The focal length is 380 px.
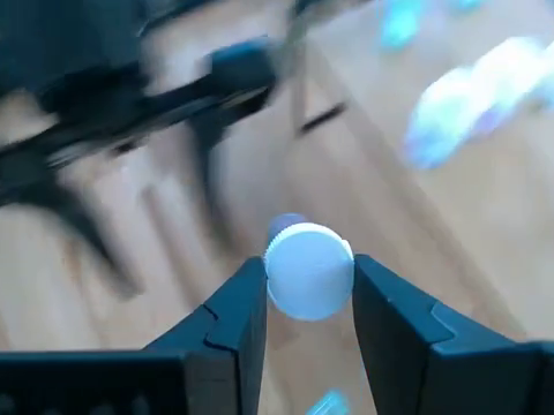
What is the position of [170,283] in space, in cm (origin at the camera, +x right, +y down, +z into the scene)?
(-11.3, 8.0, 39.4)

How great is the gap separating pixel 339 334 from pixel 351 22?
285 millimetres

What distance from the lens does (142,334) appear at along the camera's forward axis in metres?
0.38

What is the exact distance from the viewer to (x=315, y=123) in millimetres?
448

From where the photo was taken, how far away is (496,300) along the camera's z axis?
233mm

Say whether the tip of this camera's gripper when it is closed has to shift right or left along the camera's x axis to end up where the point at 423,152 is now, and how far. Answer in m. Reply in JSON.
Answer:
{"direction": "right", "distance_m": 0.086}

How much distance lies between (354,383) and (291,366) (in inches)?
2.43

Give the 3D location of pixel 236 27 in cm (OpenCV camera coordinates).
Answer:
(-5.6, -24.4, 50.4)

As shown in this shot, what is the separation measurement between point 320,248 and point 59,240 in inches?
16.09

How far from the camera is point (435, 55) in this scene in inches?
11.58

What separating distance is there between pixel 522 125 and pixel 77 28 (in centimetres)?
28.7

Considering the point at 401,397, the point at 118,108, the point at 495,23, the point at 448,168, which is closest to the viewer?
the point at 401,397

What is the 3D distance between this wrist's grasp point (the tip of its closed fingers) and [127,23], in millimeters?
144

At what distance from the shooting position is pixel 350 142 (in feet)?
1.43

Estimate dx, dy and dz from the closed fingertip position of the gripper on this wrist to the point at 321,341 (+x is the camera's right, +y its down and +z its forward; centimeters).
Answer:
(3.3, 11.3, 25.7)

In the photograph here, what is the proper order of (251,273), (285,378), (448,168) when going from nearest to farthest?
(251,273) < (448,168) < (285,378)

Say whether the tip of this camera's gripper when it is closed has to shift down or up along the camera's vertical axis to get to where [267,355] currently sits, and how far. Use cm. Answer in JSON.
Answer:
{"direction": "down", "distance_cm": 12.6}

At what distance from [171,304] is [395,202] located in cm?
26.2

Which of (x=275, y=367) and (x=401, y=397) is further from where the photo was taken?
(x=275, y=367)

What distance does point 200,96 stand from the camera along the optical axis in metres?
0.20

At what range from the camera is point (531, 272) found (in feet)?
0.77

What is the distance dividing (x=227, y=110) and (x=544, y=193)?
0.22m

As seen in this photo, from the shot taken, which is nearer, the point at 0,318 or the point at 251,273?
the point at 251,273

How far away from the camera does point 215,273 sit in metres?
0.39

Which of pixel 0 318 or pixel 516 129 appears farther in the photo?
pixel 0 318

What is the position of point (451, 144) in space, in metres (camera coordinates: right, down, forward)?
(0.108, -0.039, 0.231)

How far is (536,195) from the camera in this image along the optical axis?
25.2 centimetres
